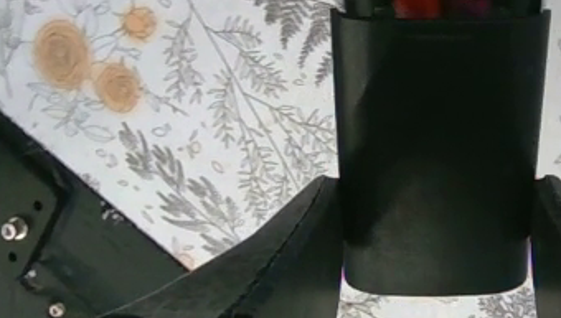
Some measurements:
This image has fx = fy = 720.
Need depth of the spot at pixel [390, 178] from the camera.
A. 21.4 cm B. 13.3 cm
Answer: B
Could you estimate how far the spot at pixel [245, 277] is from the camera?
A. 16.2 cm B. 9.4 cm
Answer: B
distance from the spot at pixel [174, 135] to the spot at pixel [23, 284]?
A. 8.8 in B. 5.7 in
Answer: B
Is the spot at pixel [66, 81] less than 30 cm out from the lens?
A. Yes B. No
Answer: B
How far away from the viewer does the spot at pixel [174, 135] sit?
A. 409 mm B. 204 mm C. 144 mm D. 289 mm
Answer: A
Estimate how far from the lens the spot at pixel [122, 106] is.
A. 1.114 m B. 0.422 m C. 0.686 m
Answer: B
